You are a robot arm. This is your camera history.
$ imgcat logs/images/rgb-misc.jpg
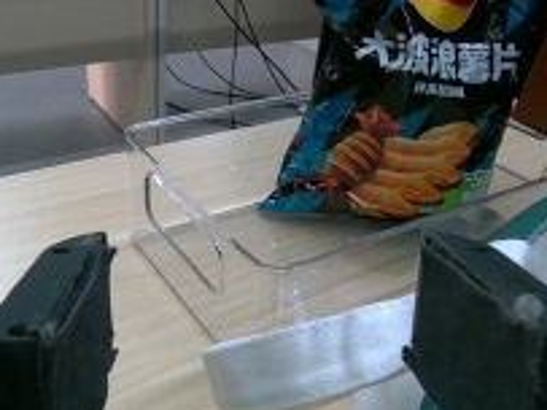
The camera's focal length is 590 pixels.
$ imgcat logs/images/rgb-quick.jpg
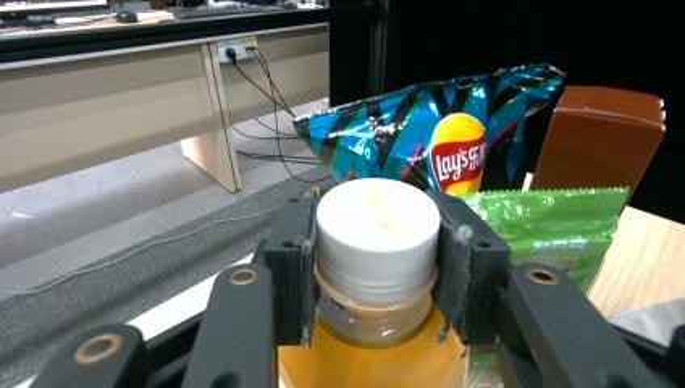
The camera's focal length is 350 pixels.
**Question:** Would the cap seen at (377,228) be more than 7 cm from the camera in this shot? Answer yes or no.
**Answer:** Yes.

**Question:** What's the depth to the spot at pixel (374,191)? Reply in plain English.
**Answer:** The camera sees the spot at pixel (374,191) at a depth of 10.4 cm.

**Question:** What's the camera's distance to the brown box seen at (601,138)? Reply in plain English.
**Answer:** Along the camera's viewing axis, the brown box seen at (601,138) is 18.6 cm out.

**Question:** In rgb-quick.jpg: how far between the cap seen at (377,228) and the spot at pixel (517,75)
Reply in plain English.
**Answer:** The real-world distance between the cap seen at (377,228) and the spot at pixel (517,75) is approximately 19.4 cm.

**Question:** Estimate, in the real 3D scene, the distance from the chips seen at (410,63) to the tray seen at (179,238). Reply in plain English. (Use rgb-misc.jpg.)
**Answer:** A string stretched from the chips seen at (410,63) to the tray seen at (179,238) would measure 17.8 cm.

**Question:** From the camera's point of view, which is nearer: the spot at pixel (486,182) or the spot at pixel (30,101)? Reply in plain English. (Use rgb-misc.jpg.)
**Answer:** In the comparison between the spot at pixel (486,182) and the spot at pixel (30,101), the closer to the camera is the spot at pixel (486,182).

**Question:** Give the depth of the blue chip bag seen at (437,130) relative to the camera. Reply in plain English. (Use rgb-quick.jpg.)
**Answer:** In camera coordinates, the blue chip bag seen at (437,130) has a depth of 20.4 cm.

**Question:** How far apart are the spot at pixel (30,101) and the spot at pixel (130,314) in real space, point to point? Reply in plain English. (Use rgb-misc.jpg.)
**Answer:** The estimated distance from the spot at pixel (130,314) to the spot at pixel (30,101) is 202.6 cm.

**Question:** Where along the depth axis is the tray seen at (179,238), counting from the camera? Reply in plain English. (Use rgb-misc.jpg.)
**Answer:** The estimated depth of the tray seen at (179,238) from the camera is 38.5 cm.

